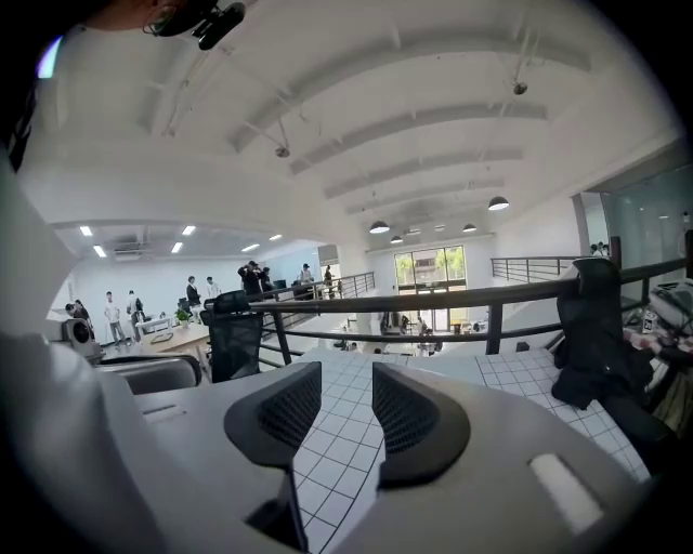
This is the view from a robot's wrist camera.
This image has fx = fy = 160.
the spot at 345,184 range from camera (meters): 4.3
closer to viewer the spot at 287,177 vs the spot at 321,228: spot at 287,177
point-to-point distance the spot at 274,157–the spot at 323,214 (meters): 2.2
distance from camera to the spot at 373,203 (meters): 5.1
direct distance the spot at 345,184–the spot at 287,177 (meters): 1.7
